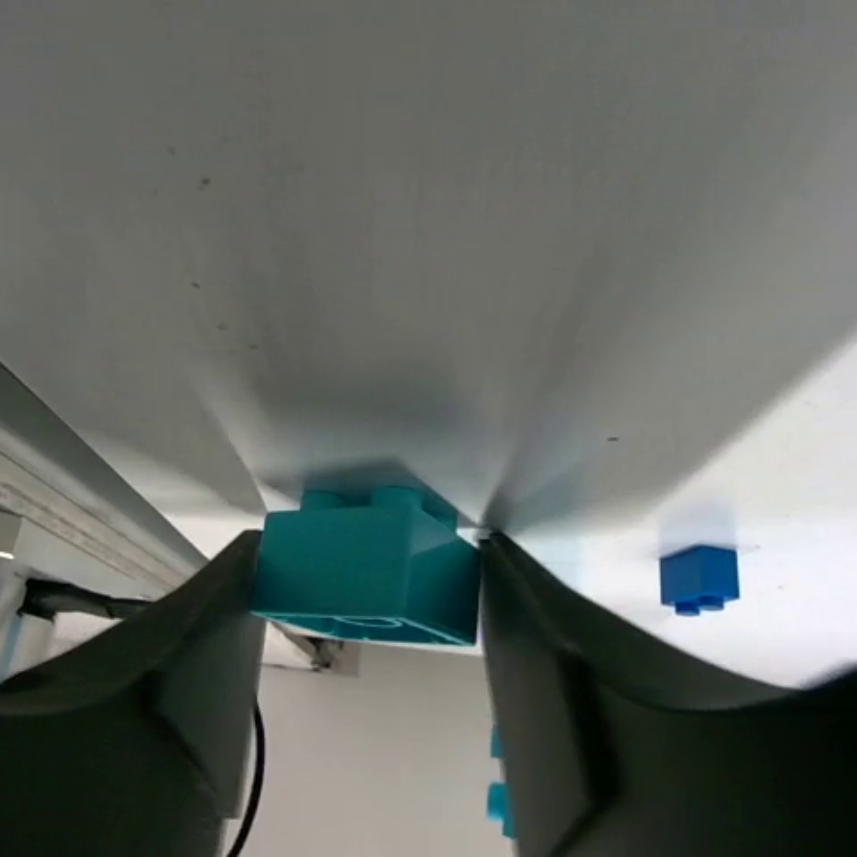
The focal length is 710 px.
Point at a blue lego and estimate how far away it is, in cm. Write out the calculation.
Position in the image: (698, 575)
Edge pixels: (661, 580), (738, 580)
Apparent span = 738 − 661 = 77 px
Physical span ≈ 1.5 cm
Distance from the camera = focal length × physical span ÷ apparent span = 710 × 1.5 ÷ 77 = 13.8 cm
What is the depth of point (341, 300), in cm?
6.9
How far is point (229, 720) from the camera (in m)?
0.10
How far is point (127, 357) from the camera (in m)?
0.09
